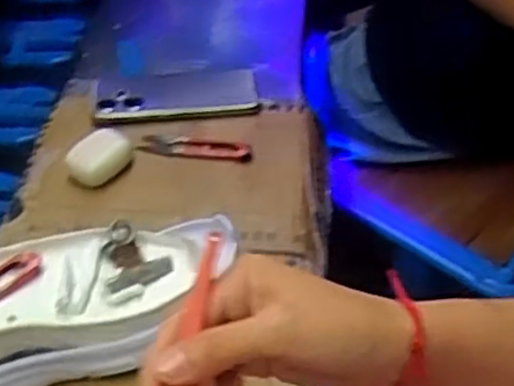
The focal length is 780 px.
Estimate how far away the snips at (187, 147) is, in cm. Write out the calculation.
Edges: (140, 143), (252, 153)
Real span ≈ 10.2 cm
Apparent span = √((252 − 140)² + (153 − 143)²) = 112 px
Distance from the camera = focal length × real span ÷ apparent span = 780 × 10.2 ÷ 112 = 71.0 cm
